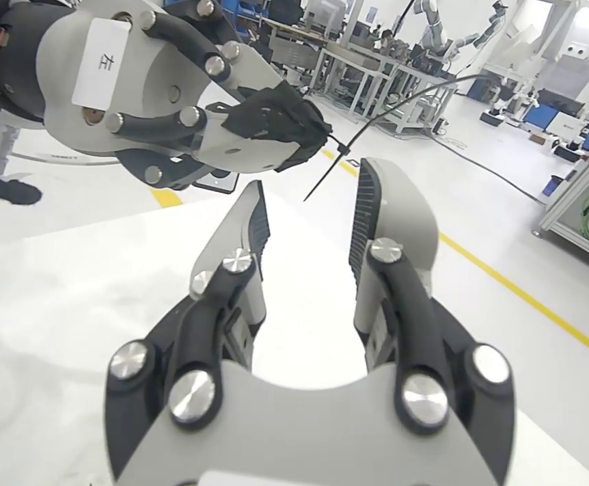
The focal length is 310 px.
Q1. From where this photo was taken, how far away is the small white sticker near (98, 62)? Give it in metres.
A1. 0.123 m from the camera.

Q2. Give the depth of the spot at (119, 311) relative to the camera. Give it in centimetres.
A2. Approximately 34.8 cm.

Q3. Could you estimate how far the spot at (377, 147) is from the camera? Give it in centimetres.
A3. The camera is 310.0 cm from the spot at (377, 147).

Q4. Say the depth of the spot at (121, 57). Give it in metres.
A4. The spot at (121, 57) sits about 0.121 m away.

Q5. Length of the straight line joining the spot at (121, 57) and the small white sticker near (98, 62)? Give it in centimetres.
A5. It's about 1.1 cm.

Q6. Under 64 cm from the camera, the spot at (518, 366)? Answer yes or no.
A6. no

